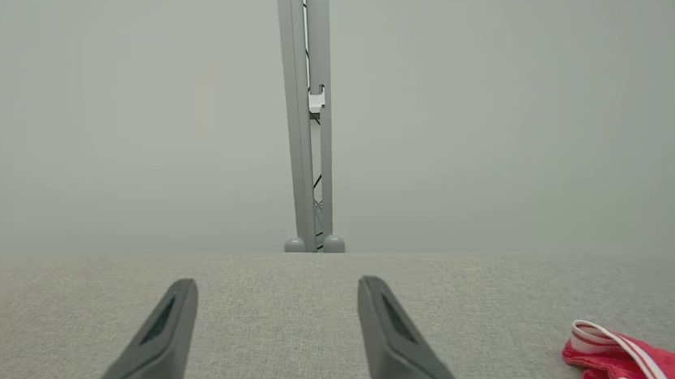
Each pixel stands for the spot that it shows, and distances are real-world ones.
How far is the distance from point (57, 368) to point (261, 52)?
51.6 centimetres

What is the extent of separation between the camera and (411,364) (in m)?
0.08

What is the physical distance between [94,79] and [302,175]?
38.0 centimetres

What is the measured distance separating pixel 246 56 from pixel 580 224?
606 mm

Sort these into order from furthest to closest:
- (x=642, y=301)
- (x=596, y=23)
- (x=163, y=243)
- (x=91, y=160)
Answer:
(x=163, y=243) → (x=91, y=160) → (x=596, y=23) → (x=642, y=301)

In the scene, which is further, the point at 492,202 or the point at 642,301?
the point at 492,202

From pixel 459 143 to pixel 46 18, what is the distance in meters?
0.68

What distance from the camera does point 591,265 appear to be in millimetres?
418

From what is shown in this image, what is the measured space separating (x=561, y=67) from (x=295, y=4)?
385 mm

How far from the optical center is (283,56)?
636 millimetres

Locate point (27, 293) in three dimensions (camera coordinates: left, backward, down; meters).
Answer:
(0.316, -0.353, 0.103)

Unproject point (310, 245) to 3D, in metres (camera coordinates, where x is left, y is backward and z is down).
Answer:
(0.051, -0.749, 0.105)

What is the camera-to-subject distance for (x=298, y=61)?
25.25 inches

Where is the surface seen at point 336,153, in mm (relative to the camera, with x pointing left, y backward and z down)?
(5, -696, -58)

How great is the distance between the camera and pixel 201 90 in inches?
25.55

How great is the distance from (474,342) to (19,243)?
2.939ft

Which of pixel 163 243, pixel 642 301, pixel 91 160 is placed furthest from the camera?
pixel 163 243

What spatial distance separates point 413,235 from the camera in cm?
74.3

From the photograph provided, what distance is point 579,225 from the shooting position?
2.372 ft

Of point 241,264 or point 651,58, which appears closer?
point 241,264

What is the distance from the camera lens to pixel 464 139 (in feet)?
2.23

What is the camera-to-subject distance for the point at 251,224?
73.1 cm

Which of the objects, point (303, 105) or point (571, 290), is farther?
point (303, 105)
